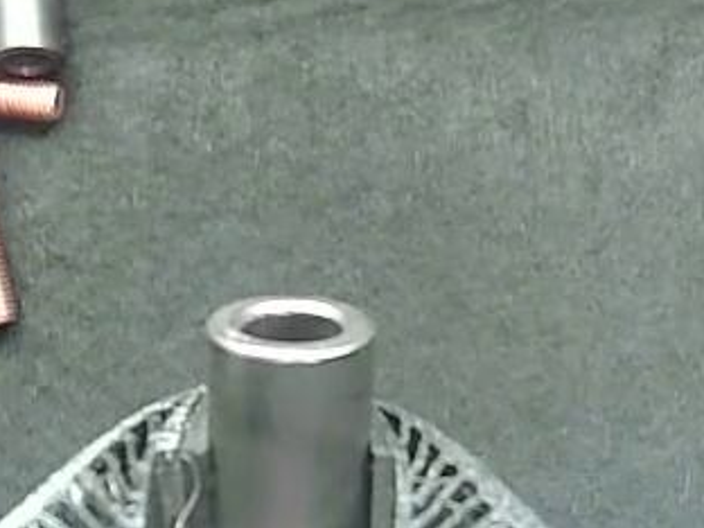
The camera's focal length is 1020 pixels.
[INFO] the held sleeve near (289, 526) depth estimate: 11.4 cm
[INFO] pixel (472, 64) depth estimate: 25.0 cm
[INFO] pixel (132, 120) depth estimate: 25.1 cm
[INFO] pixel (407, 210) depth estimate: 24.0 cm
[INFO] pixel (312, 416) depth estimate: 11.1 cm
